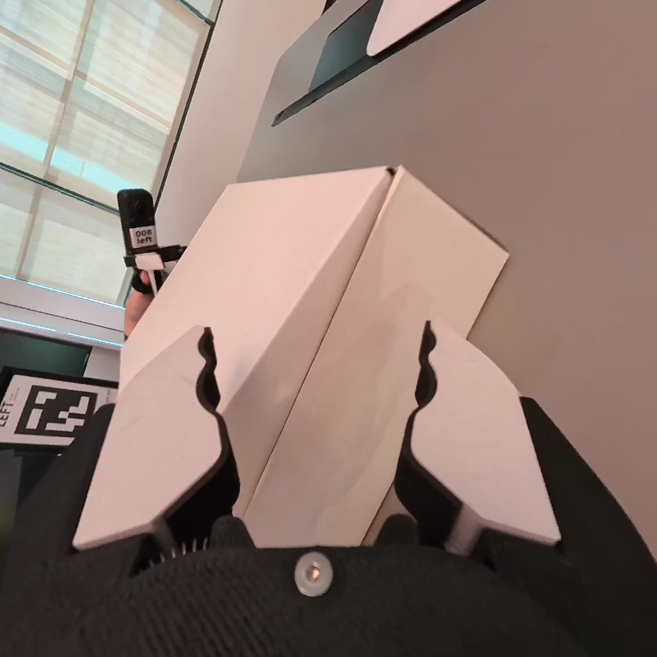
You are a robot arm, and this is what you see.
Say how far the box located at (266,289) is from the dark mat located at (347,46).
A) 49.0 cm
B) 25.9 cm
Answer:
A
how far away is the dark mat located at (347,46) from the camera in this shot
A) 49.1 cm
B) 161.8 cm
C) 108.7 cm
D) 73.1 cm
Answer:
A
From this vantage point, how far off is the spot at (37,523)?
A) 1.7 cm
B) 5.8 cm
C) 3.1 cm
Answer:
B
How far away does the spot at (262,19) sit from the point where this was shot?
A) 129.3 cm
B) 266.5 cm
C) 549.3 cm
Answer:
B
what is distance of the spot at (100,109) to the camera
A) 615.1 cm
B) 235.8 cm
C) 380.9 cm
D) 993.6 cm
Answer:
B
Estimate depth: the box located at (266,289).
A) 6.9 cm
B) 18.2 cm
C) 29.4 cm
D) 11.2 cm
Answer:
B
